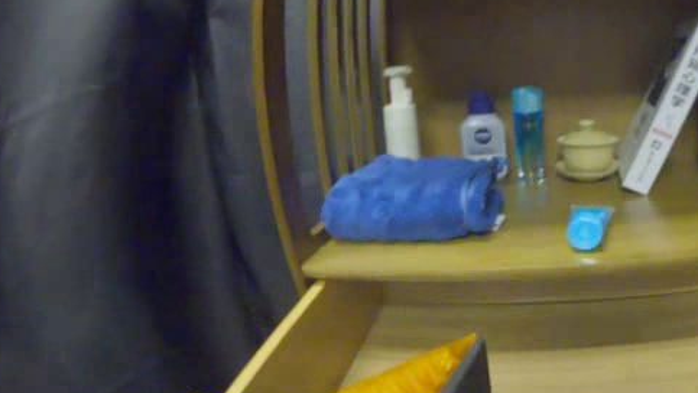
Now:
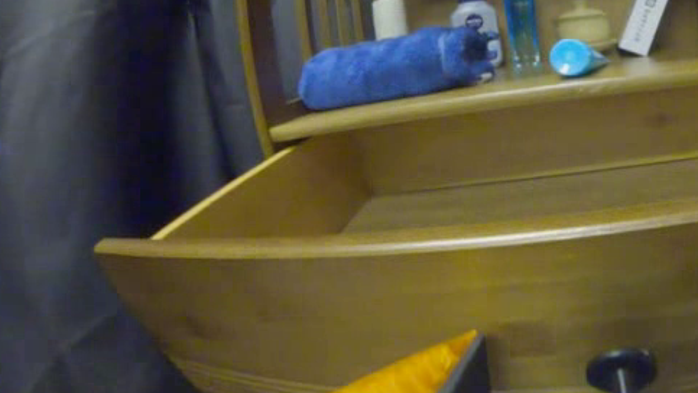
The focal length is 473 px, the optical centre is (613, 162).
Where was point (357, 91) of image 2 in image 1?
[380, 232]
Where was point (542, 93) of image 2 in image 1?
[558, 270]
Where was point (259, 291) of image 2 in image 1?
out of view
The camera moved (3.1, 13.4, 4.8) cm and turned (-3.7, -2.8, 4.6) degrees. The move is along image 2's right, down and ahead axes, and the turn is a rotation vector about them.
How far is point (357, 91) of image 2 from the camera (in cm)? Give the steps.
Same point in image 1: (380, 232)
Lens distortion: too large to triangulate
Estimated depth ≈ 36.5 cm
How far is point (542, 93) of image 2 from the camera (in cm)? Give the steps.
Same point in image 1: (558, 270)
Lens distortion: too large to triangulate
Estimated depth ≈ 34.7 cm
